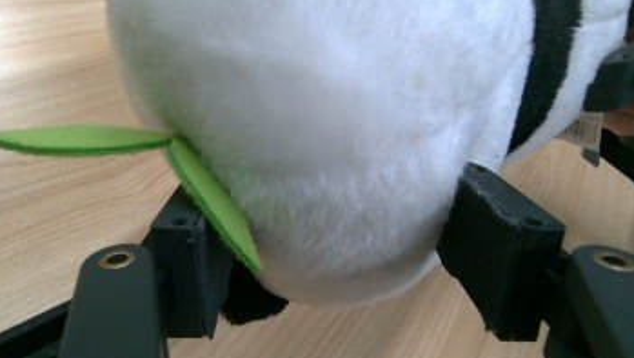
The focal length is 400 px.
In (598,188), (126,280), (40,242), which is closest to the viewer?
(126,280)

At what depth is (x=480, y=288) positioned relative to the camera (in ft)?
0.260

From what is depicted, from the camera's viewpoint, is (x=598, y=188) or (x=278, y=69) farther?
(x=598, y=188)

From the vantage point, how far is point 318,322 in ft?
0.637

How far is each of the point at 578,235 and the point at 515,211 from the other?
344 mm

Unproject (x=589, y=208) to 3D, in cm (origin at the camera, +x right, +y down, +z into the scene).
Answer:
(26.7, 2.9, 39.8)

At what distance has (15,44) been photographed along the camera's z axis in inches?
8.65

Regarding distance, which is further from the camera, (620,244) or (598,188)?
(598,188)

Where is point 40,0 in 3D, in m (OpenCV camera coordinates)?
(-0.184, -0.119, 0.252)

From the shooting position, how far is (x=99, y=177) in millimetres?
191

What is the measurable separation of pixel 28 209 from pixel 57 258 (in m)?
0.028

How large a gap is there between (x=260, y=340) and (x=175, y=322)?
0.109 m

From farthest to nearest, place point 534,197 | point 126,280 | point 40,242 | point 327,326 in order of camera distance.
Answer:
point 534,197 → point 327,326 → point 40,242 → point 126,280

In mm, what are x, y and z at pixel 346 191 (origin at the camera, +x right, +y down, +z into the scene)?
(7, 3, 92)

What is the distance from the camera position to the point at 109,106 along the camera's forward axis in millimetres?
222

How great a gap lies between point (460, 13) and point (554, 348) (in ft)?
0.241

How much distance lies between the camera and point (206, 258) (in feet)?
0.253

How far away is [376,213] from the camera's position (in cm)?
8.7

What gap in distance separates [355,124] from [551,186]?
14.70 inches

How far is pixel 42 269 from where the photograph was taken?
154 millimetres

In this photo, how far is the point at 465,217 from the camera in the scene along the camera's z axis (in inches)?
3.40

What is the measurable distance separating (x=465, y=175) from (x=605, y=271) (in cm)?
3.2

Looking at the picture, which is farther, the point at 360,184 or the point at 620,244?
the point at 620,244
